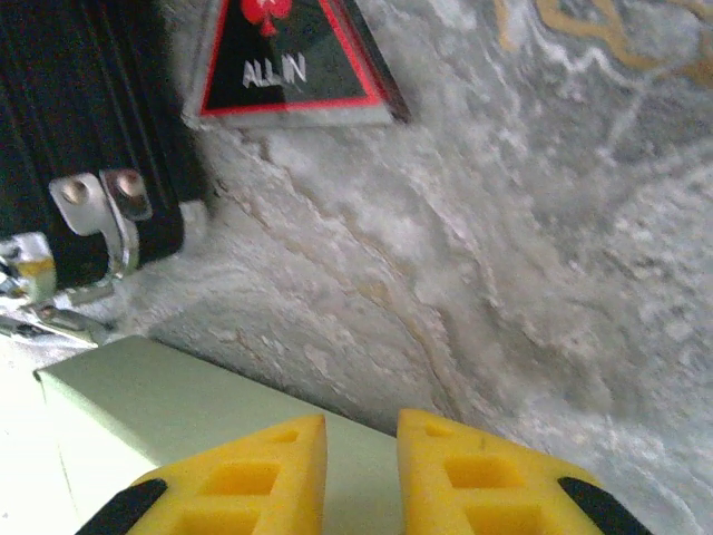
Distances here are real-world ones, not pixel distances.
Q1. What distance is there between the spot at (492, 246) and the spot at (543, 320)?
A1. 1.9 cm.

Q2. Please identify which of the paper box seen at (123, 407) and the spot at (647, 44) is nearest the camera.
A2. The spot at (647, 44).

Q3. The spot at (331, 246) from the spot at (393, 99), distance?
A3. 4.3 cm.

Q4. For this image, determine the depth of the spot at (393, 99).
A4. 9.4 cm.

Q5. Which is the more faraway one, the spot at (492, 246) or the spot at (331, 246)?
A5. The spot at (331, 246).

Q6. So is the spot at (543, 320) further from the camera than 20 cm, would you say?
A6. No.

